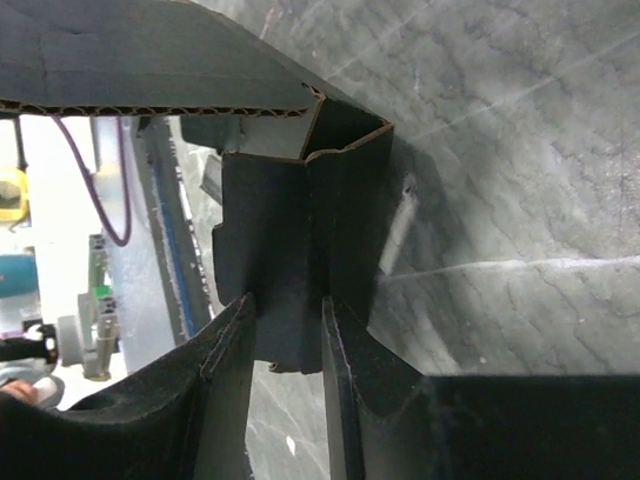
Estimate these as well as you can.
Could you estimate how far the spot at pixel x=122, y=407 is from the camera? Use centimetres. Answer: roughly 6.8 centimetres
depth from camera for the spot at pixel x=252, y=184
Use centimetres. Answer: roughly 13.4 centimetres
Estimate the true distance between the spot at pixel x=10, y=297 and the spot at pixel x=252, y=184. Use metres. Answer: roughly 2.967 metres
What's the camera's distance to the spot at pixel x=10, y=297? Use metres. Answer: roughly 2.611 metres
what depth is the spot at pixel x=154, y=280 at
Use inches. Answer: roughly 20.0 inches
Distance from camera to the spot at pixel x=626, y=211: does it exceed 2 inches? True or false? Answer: true
